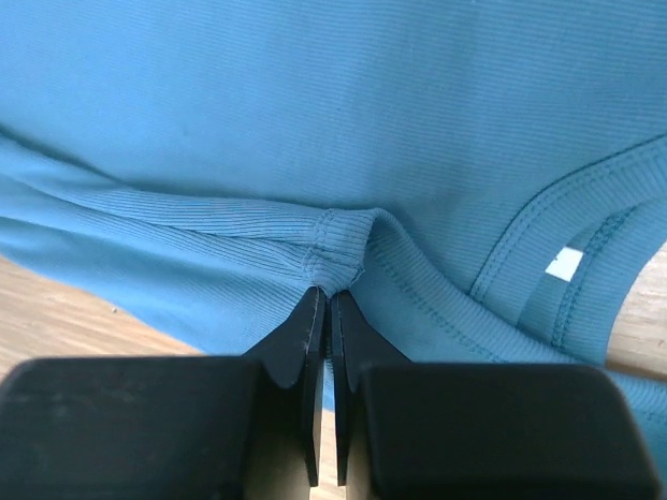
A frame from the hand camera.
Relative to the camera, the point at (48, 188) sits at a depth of 221 mm.
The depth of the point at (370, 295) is 168 mm.
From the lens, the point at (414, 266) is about 158 mm away.
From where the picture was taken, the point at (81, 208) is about 217 mm away.
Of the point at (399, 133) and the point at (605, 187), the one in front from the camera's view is the point at (605, 187).
